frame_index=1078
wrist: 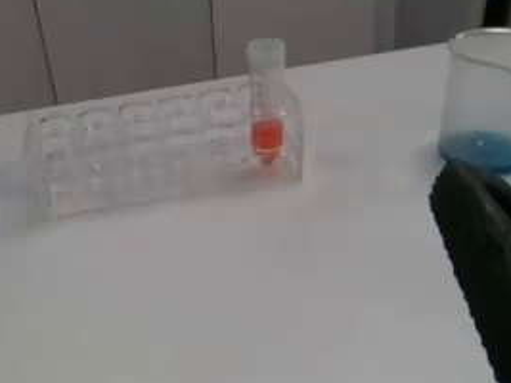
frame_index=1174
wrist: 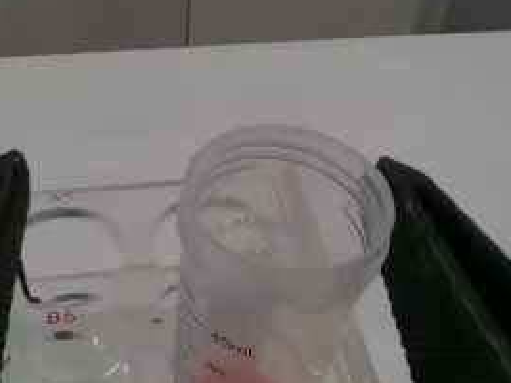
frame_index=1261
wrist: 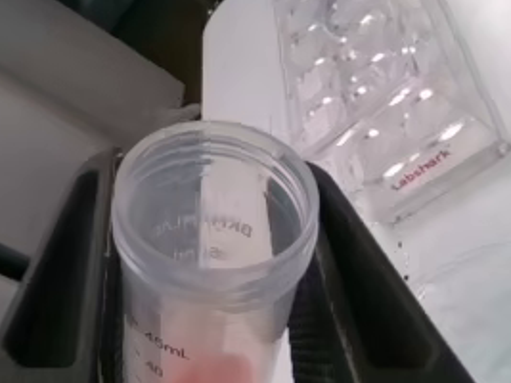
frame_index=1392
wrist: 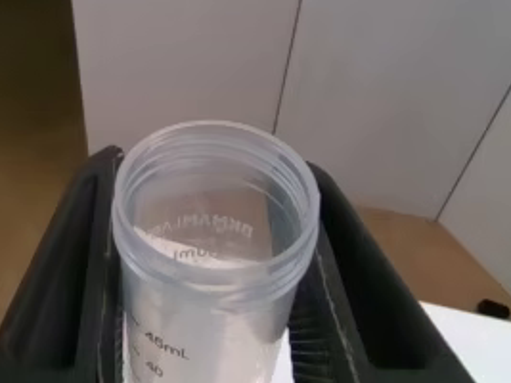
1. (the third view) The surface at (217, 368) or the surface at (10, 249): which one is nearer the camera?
the surface at (217, 368)
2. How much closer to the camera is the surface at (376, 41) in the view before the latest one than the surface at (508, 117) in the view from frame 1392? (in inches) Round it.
35 inches
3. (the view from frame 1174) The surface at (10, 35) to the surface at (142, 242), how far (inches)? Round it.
40 inches
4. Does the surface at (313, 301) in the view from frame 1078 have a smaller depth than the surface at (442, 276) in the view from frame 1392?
yes
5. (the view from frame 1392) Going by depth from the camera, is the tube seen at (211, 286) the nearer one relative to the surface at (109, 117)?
yes
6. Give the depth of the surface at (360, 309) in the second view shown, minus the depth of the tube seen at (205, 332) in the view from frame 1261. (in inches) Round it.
5 inches
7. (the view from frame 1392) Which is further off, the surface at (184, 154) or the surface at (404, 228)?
the surface at (404, 228)
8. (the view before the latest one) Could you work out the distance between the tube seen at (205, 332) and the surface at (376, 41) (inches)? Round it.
11 inches
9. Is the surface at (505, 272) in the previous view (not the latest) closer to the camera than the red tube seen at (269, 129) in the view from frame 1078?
yes
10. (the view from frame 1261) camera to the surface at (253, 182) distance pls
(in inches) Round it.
4 inches
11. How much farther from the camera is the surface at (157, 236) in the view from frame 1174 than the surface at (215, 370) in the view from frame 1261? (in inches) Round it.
2 inches
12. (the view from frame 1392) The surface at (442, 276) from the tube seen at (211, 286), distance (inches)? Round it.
54 inches
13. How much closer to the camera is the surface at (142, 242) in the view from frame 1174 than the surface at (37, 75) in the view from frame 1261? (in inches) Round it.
72 inches
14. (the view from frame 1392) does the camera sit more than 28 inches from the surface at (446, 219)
yes
